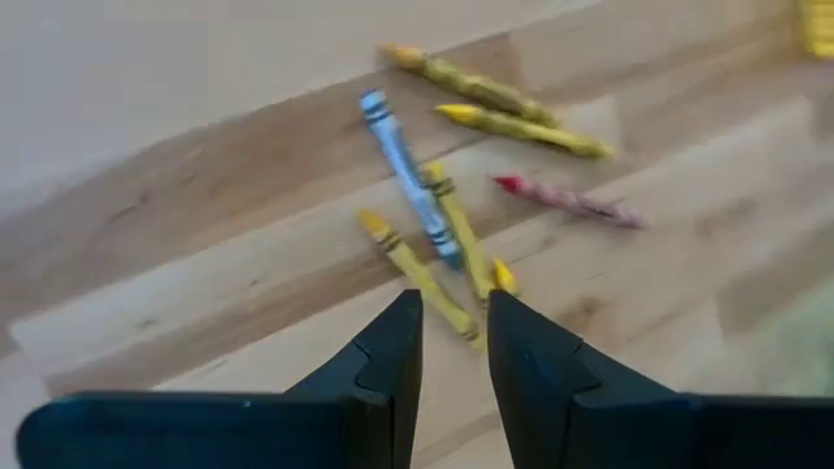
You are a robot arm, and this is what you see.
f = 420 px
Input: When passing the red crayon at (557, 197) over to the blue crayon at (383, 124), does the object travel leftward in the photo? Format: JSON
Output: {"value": "yes"}
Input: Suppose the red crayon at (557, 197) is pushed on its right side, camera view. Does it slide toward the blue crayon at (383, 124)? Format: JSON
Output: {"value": "yes"}
